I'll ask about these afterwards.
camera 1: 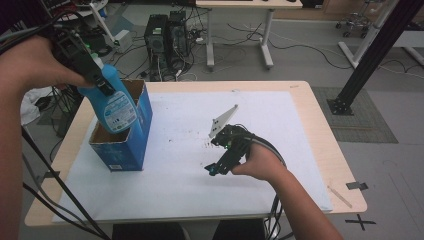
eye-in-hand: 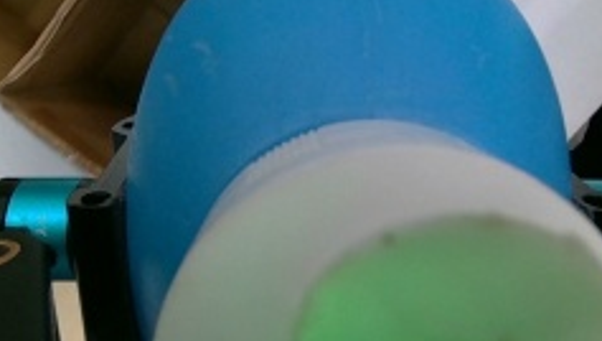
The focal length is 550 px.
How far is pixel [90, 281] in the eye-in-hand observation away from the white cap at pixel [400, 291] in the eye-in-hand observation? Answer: 2.4 in.
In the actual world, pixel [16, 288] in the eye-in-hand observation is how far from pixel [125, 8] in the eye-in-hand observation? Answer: 11.3 in.
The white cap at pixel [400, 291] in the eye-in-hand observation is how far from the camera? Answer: 2.3 in.
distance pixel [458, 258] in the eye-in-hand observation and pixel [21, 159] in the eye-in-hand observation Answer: 16.7 in.
